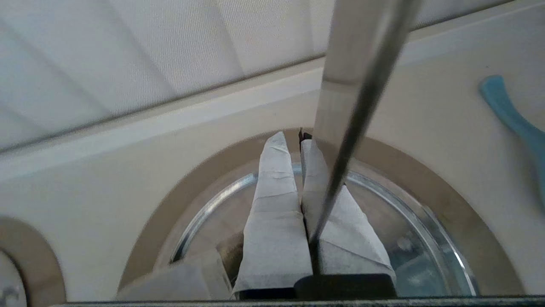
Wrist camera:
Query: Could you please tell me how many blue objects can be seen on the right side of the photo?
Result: There is one blue object on the right side.
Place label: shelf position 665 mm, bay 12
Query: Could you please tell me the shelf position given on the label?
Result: The shelf position on the label is 665 mm.
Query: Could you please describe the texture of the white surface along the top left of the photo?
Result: Finely textured, with faint parallel lines
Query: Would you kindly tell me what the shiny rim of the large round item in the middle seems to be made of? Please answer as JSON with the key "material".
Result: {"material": "metal"}
Query: what depth is the blue utensil at (511, 115) at
In millimetres, please. A rough figure will do. Number only.
Result: 248
